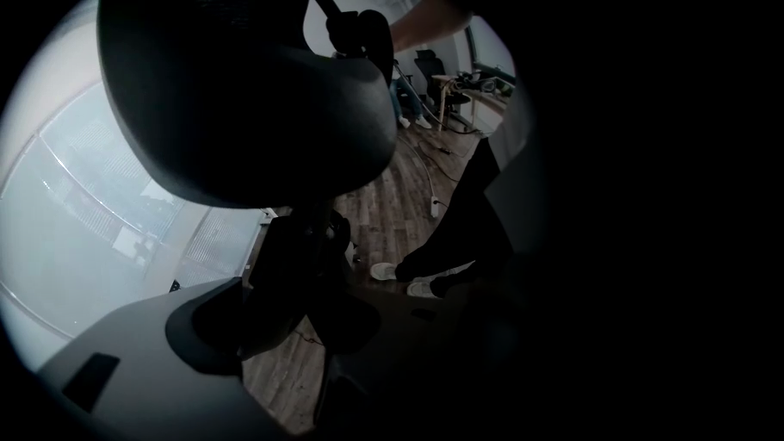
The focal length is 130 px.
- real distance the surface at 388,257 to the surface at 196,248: 1567mm
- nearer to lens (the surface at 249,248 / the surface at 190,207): the surface at 190,207
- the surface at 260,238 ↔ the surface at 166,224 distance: 1033mm
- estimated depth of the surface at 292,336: 831mm
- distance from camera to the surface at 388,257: 754mm
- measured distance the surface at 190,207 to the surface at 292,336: 1392mm
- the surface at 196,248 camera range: 1046mm
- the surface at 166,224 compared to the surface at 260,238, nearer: the surface at 166,224
